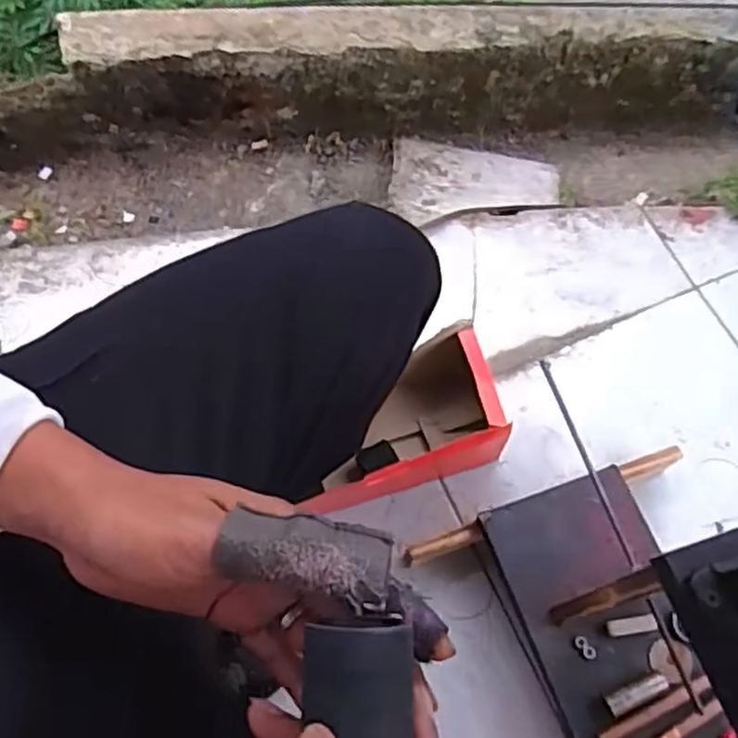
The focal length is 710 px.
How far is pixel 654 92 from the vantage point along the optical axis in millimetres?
977

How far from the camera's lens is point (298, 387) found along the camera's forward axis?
1.713 ft

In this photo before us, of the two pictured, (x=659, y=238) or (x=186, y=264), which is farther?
(x=659, y=238)

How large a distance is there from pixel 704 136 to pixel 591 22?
0.854 feet

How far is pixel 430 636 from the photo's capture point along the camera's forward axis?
0.30 meters

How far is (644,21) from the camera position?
2.957 feet

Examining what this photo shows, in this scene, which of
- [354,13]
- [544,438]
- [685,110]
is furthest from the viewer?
[685,110]

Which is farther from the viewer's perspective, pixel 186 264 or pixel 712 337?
pixel 712 337

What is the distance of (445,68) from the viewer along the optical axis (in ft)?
2.94

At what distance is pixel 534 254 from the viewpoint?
0.89m

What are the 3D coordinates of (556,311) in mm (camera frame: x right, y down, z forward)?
(229, -71, 865)

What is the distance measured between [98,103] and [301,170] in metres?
0.27

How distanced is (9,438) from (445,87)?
76.2cm

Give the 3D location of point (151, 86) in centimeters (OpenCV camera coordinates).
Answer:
(-27.3, -35.4, 89.0)

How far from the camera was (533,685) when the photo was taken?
2.217 feet

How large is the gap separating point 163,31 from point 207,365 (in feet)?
1.86

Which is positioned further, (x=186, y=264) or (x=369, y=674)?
(x=186, y=264)

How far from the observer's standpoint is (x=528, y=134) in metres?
1.02

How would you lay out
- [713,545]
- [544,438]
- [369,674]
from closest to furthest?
[369,674] → [713,545] → [544,438]

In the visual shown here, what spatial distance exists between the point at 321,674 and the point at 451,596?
1.609ft

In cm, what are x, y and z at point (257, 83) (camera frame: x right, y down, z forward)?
(-14.2, -36.1, 89.9)

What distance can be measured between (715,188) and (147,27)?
76.7 cm

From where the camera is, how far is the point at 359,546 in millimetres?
284
